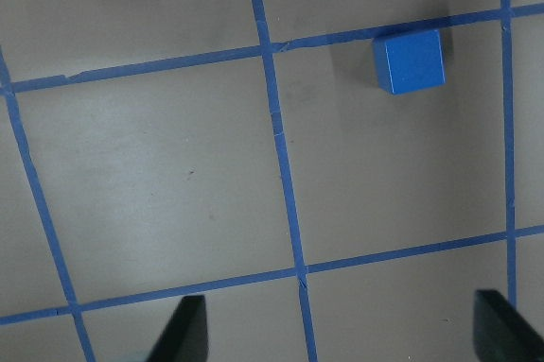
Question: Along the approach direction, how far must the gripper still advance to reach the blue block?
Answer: Around 9.1 inches forward.

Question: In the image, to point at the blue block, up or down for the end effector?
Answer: That's a move up.

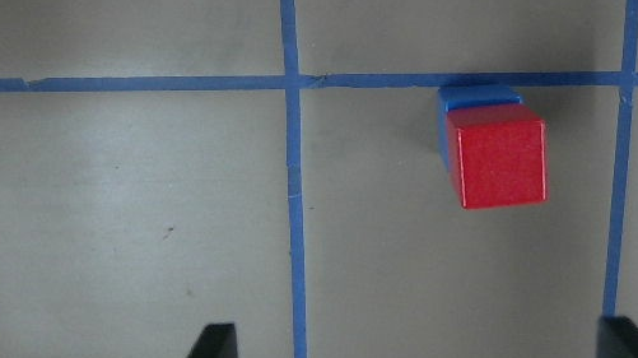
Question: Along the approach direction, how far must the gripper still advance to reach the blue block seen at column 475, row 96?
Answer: Around 8.9 inches forward.

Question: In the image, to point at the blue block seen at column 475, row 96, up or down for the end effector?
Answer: That's a move up.

